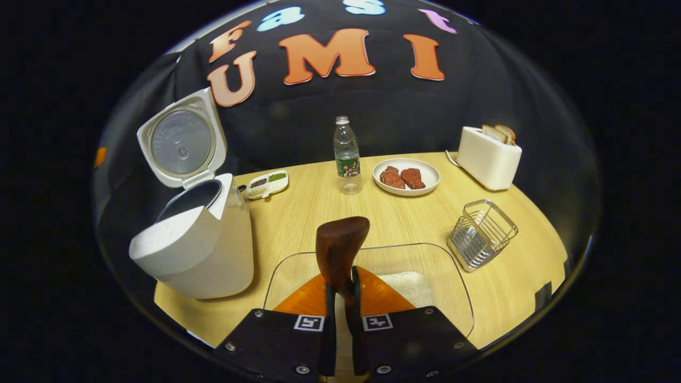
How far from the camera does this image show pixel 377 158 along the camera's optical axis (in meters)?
0.65

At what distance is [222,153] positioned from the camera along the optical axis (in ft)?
1.03

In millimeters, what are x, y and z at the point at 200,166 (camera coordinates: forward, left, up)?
(312, 348, 81)

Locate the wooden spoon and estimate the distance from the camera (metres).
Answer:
[340, 250], 0.085 metres

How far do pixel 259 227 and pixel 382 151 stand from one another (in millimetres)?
595

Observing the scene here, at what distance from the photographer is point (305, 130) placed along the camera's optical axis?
67.3 centimetres

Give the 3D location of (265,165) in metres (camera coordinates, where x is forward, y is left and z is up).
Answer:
(0.807, 0.387, 0.178)

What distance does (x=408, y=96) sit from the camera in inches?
21.24

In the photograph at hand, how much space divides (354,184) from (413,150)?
0.43 metres

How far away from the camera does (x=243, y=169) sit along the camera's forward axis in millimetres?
838

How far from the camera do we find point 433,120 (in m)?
0.59

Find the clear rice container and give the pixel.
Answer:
[452,282]

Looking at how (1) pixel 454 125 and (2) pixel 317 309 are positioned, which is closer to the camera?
(2) pixel 317 309

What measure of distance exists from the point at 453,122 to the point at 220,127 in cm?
85.4

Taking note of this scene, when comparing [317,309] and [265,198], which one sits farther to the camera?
[265,198]

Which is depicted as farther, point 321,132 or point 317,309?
point 321,132

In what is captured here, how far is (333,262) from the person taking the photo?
3.51 inches

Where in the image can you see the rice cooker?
[197,239]

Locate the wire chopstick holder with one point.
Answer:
(481, 234)

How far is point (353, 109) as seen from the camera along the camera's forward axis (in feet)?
1.97

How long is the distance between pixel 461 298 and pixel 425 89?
2.527 feet

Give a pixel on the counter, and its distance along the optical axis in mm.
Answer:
[298,212], 432 mm
